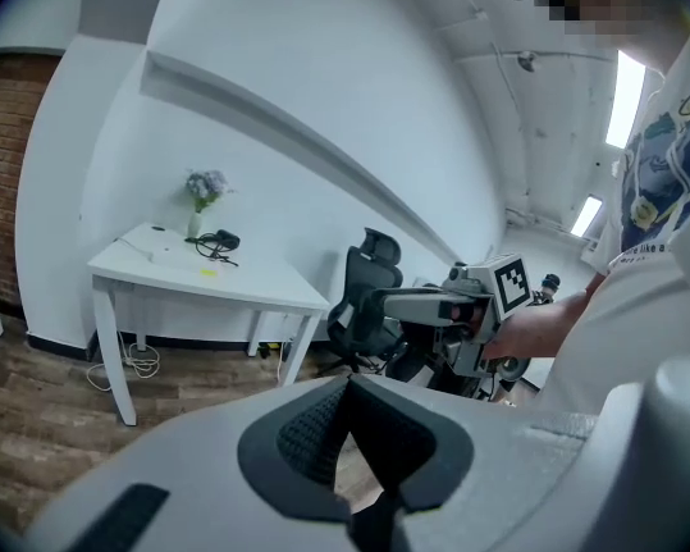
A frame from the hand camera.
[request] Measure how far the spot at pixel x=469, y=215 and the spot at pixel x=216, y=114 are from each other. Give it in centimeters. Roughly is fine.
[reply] 297 cm
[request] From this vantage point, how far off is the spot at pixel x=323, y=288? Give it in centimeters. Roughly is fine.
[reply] 157 cm
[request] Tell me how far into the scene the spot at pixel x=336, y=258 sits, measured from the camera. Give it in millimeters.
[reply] 1533 mm
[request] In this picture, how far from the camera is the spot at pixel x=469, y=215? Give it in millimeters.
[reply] 2403 mm
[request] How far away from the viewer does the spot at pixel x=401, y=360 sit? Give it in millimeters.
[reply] 1085 mm
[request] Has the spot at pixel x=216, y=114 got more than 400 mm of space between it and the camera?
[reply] Yep
